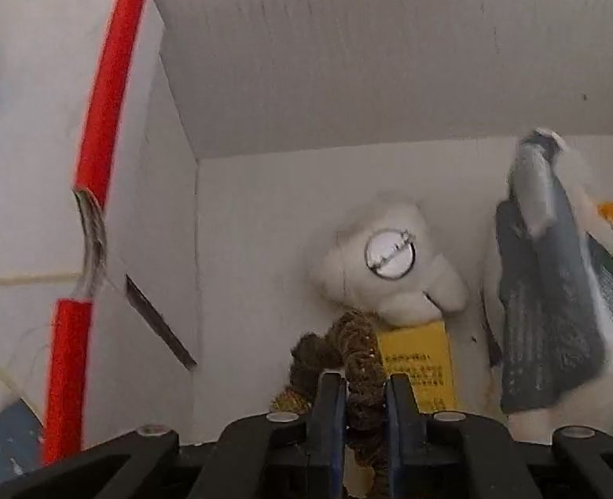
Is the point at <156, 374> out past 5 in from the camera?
Yep.
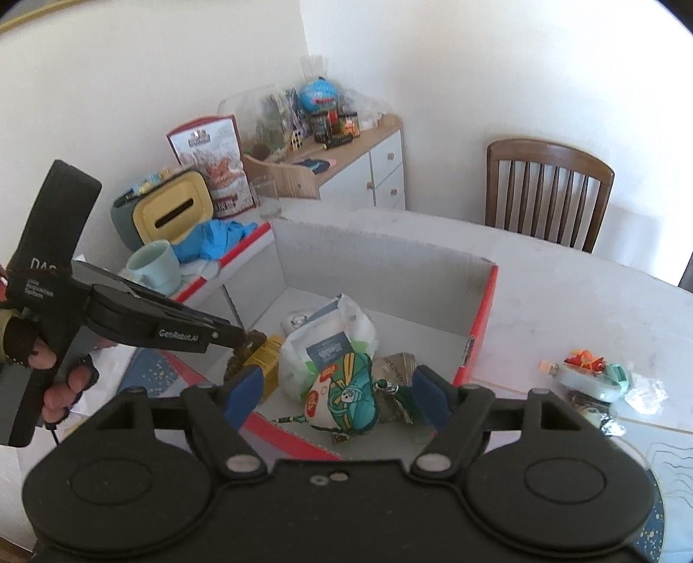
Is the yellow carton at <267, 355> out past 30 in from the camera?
Nope.
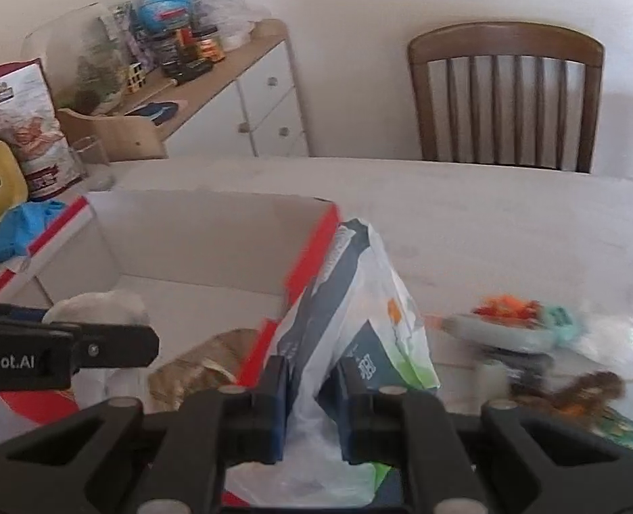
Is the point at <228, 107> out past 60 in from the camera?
Nope.
